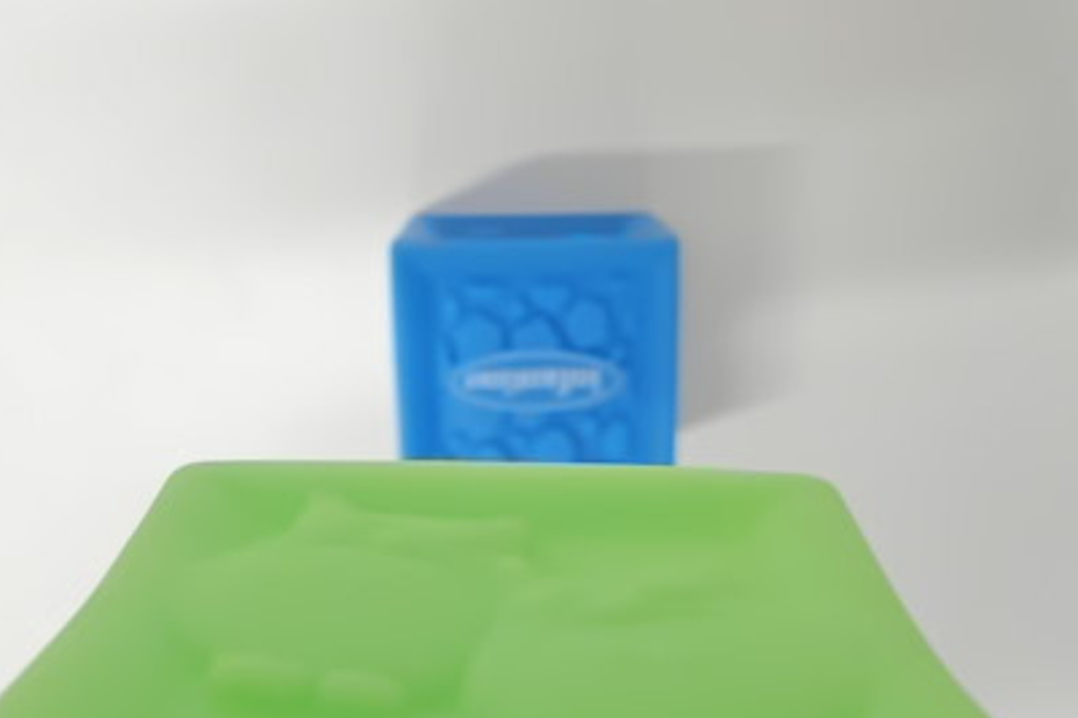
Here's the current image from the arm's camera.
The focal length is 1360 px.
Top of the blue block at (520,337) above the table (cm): 4.9
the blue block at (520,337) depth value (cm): 25.9
